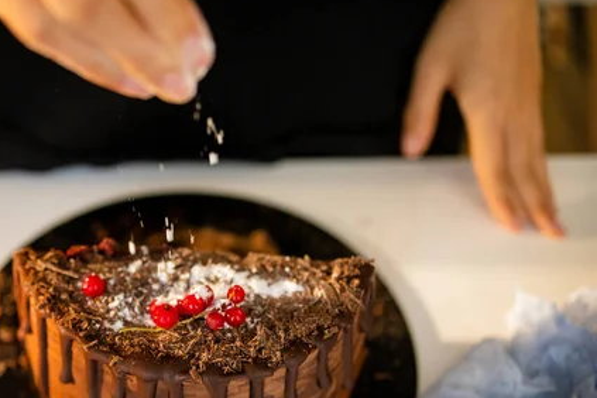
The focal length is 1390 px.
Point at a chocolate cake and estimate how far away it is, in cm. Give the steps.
Pixel: (191, 354)
Endpoints: (19, 338), (360, 363)
Size in the image = sqrt((360 - 19)^2 + (363 - 338)^2) = 342 px
Actual size: about 18.1 cm
Depth = focal length * actual size / size in the image = 1390 * 18.1 / 342 = 73.6 cm
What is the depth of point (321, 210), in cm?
90.3
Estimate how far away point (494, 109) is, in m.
0.898
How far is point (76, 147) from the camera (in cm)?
92.5
